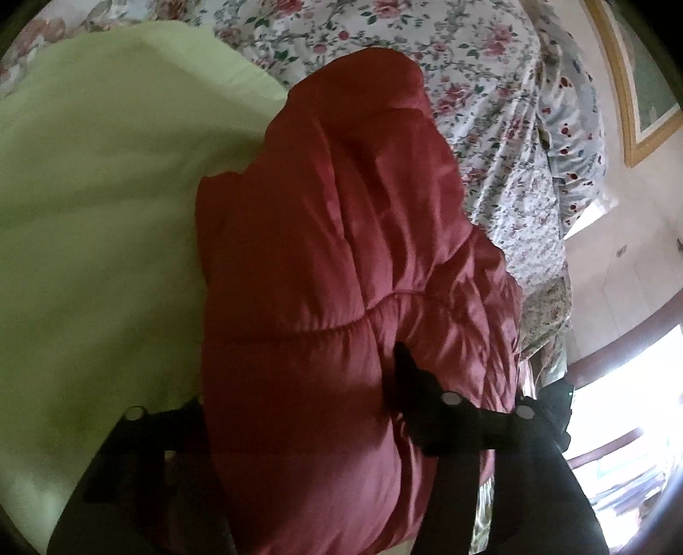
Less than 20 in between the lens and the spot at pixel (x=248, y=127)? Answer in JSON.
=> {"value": true}
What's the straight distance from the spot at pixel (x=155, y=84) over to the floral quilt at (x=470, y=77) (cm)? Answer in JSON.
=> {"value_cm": 34}
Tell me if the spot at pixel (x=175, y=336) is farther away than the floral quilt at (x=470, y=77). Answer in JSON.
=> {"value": false}
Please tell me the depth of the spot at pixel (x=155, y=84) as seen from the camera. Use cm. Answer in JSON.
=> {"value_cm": 13}
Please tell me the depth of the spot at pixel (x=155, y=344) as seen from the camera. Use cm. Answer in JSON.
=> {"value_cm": 11}
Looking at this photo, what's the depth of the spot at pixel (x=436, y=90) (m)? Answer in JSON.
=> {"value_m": 0.24}
